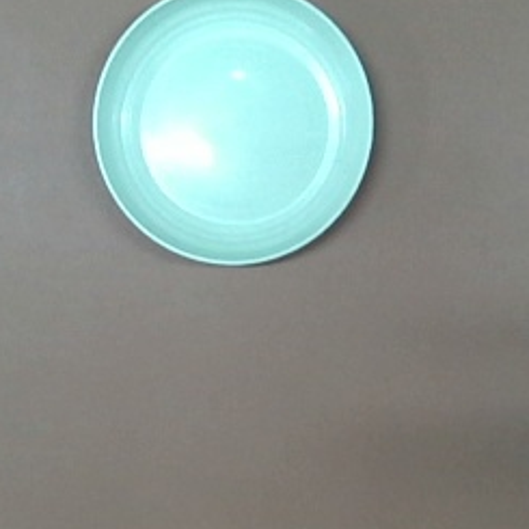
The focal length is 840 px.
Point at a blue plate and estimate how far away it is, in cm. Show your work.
Pixel: (234, 119)
Endpoints: (93, 123), (372, 123)
Size in the image = 372 − 93 = 279 px
Physical size ≈ 19.9 cm
Depth = focal length × physical size ÷ size in the image = 840 × 19.9 ÷ 279 = 59.9 cm
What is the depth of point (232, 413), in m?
0.64
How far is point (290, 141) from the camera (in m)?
0.61
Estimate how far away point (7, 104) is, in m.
0.62
